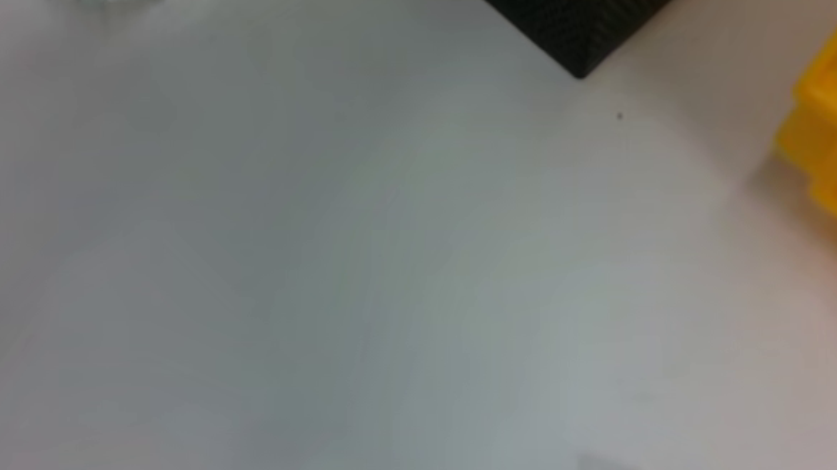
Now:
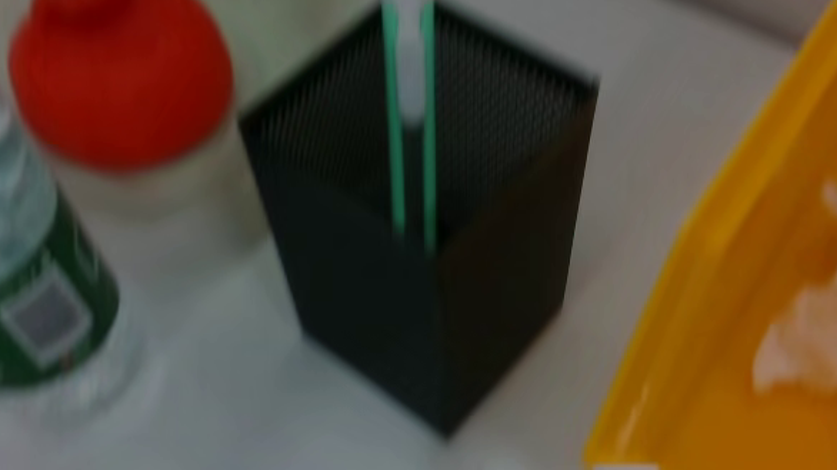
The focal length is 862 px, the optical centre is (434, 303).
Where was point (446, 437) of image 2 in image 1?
[580, 82]
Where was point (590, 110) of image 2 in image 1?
out of view
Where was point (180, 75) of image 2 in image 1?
out of view
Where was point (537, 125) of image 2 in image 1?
out of view
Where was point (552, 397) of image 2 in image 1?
[724, 44]
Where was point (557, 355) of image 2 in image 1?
out of view
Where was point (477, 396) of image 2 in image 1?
[632, 28]
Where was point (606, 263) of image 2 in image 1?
out of view
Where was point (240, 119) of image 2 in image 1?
out of view
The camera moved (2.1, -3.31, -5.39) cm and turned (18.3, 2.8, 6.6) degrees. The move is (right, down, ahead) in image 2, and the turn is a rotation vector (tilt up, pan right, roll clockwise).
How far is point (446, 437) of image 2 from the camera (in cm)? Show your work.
Same point in image 1: (580, 82)
Lens distortion: small
Without the rotation = (580, 82) rotated by (-18.3, -2.8, -6.6) degrees = (523, 350)
Shift in y = 350 − 437 = -87 px
Pixels from centre = 350 − 303 = 47 px
Depth = (focal length × move down − pixels from centre × move ahead) ÷ shift = (862 × (-3.31) − 47 × (-5.39)) ÷ (-87) = (-2853.22 − (-253.33)) ÷ (-87) = -2599.89 ÷ (-87) = 29.9 cm
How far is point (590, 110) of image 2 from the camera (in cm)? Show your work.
Same point in image 1: out of view, so can't triangulate
Depth by eye ≈ 23.9 cm
